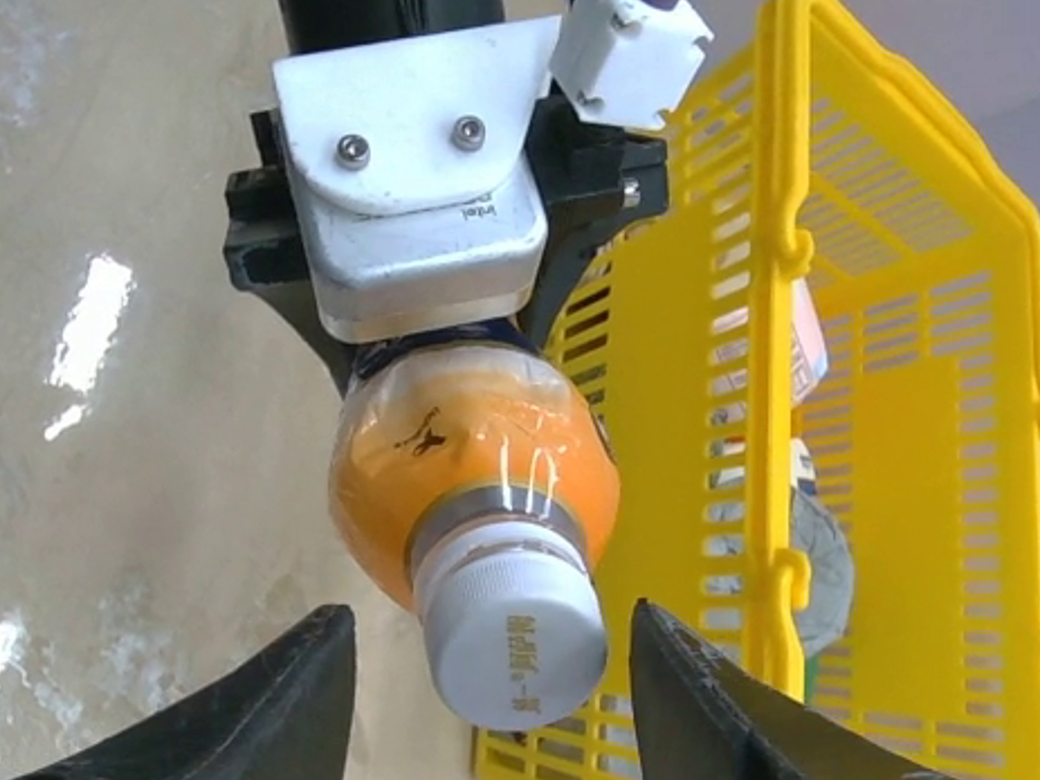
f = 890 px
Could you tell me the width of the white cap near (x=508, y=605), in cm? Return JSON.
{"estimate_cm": 3.0}
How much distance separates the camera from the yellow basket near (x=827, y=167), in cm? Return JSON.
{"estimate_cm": 54.5}
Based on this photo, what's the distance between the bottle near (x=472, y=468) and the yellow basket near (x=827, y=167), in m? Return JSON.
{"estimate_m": 0.480}
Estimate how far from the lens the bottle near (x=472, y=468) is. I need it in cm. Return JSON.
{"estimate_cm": 16.6}
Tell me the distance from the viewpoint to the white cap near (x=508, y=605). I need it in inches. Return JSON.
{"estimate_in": 5.7}
